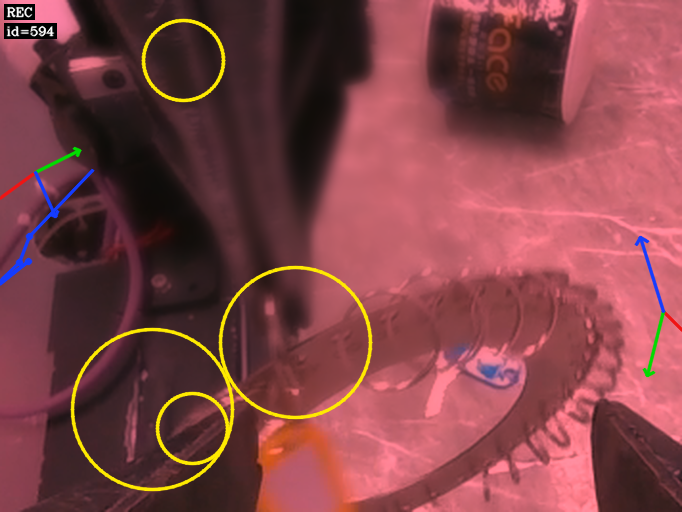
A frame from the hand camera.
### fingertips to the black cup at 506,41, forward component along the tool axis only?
377 millimeters

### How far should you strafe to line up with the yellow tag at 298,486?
left by 28 millimeters

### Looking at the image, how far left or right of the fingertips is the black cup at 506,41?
right by 40 millimeters

